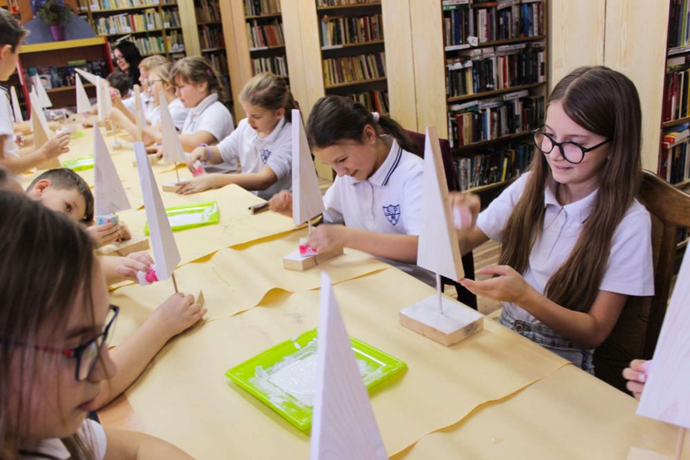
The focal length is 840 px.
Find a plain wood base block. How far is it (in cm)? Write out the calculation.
Pixel: (441, 321)
Opposite edges: (400, 315), (483, 325)
Size in the image = √((483 − 400)² + (325 − 315)²) = 84 px
Actual size ≈ 12.5 cm
Distance from the camera = focal length × actual size / size in the image = 840 × 12.5 / 84 = 125.0 cm
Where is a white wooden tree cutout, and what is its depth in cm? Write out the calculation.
Pixel: (440, 258)
Opposite edges: (431, 126), (446, 345)
Size in the image = √((446 − 431)² + (345 − 126)²) = 220 px
Actual size ≈ 32.5 cm
Distance from the camera = focal length × actual size / size in the image = 840 × 32.5 / 220 = 124.1 cm
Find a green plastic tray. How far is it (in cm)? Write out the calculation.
Pixel: (296, 352)
Opposite edges: (232, 380), (403, 362)
Size in the image = √((403 − 232)² + (380 − 362)²) = 172 px
Actual size ≈ 24.3 cm
Distance from the camera = focal length × actual size / size in the image = 840 × 24.3 / 172 = 118.7 cm
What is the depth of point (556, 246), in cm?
145.4
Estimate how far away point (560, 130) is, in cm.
138.4
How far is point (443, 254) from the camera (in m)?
1.239
